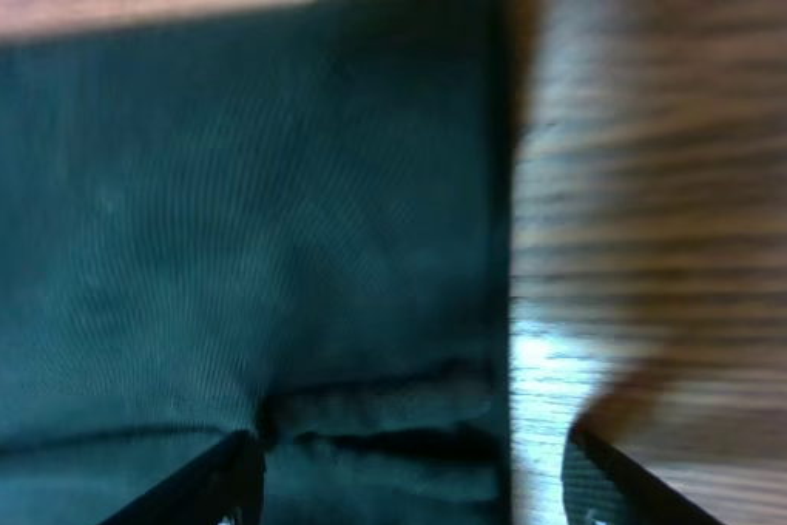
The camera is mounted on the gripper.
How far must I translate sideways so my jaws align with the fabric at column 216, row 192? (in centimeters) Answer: Best guess: 3.4 cm left.
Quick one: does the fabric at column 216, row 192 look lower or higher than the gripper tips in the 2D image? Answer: In the 2D image, the fabric at column 216, row 192 appears higher than the gripper tips.
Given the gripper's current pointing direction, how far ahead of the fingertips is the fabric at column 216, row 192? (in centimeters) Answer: About 1.4 cm along the axis.
